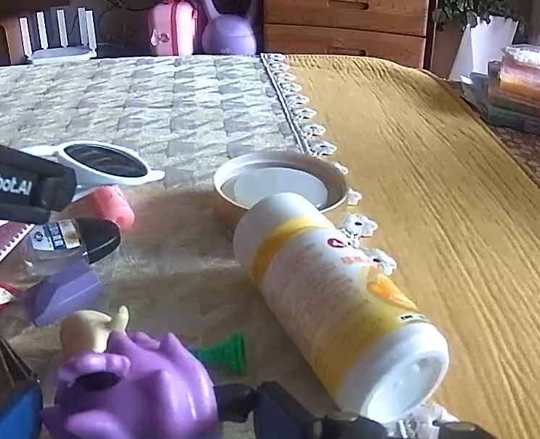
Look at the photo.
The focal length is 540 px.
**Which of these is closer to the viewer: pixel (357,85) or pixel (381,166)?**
pixel (381,166)

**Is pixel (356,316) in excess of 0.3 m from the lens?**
No.

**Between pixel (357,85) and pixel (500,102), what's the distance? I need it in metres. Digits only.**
0.15

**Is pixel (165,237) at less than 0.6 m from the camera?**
Yes.

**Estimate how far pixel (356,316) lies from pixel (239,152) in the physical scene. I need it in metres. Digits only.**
0.22

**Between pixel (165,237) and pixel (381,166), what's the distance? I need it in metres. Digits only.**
0.17

